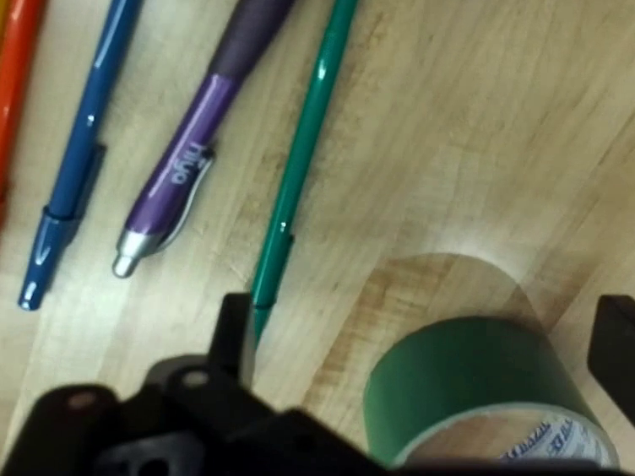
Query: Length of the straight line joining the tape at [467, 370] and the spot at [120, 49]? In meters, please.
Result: 0.154
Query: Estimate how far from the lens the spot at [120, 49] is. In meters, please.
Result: 0.184
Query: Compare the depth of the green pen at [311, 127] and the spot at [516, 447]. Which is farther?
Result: spot at [516, 447]
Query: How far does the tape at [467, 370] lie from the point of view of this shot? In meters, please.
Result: 0.215
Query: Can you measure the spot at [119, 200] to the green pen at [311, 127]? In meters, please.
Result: 0.070
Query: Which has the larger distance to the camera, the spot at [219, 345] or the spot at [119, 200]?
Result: spot at [119, 200]
